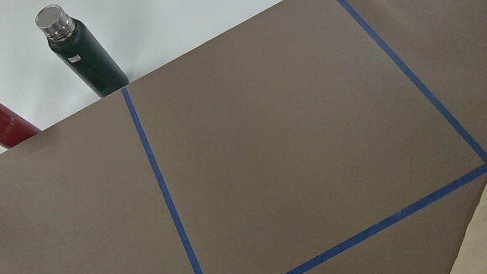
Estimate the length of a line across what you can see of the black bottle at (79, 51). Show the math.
True size: about 6.7 cm
Endpoints: (67, 64), (94, 37)
Apparent size = sqrt((94 - 67)^2 + (64 - 37)^2) = 38 px
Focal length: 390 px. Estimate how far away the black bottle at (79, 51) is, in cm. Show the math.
Depth = focal length * true size / apparent size = 390 * 6.7 / 38 = 68.8 cm
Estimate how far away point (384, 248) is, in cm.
48.5
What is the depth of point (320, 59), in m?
0.621
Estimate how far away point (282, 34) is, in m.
0.657
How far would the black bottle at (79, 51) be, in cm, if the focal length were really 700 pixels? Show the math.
Depth = focal length * true size / apparent size = 700 * 6.7 / 38 = 123.4 cm
